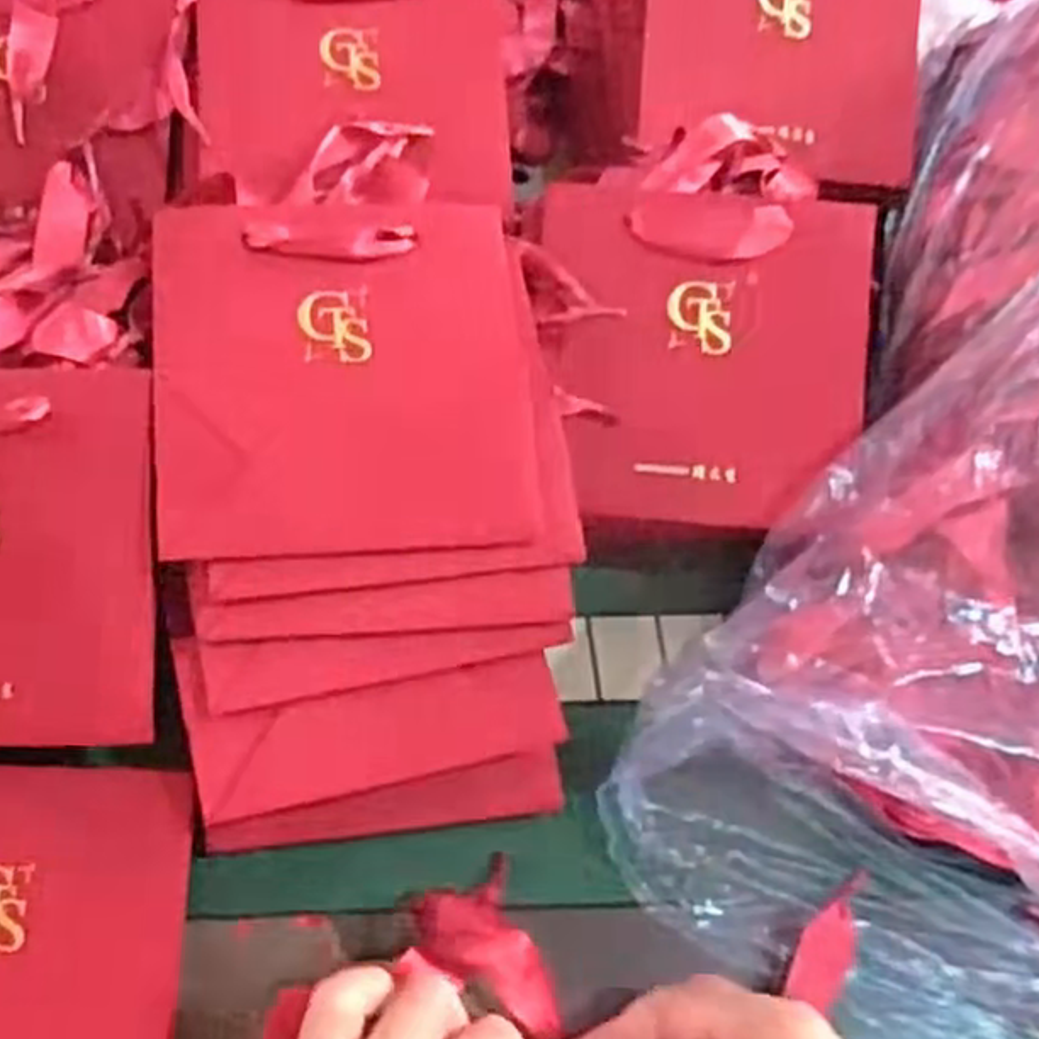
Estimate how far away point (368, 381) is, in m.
0.424
